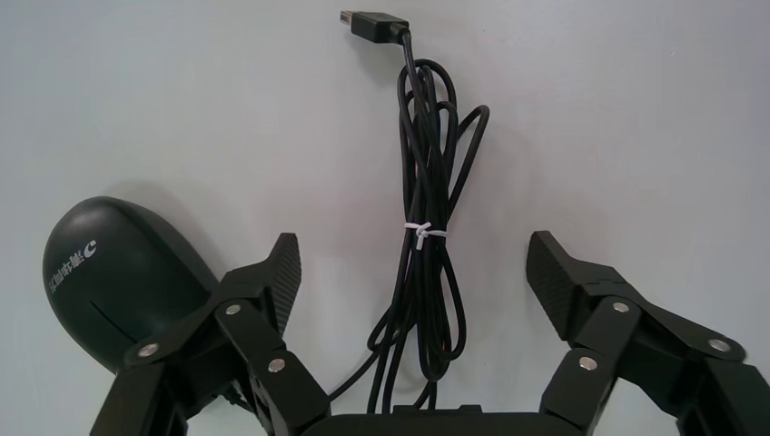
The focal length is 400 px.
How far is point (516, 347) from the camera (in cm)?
16.4
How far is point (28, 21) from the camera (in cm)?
21.0
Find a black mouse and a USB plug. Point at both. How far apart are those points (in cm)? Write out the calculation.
Black mouse: pixel (109, 272), depth ≈ 17.5 cm
USB plug: pixel (372, 26), depth ≈ 15.2 cm
Difference in the image plane ≈ 15.4 cm
Depth difference = 17.5 - 15.2 = 2.3 cm
Distance = sqrt(difference in the image plane^2 + depth difference^2) = sqrt(15.4^2 + 2.3^2) = 15.6 cm
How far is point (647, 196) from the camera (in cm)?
15.0
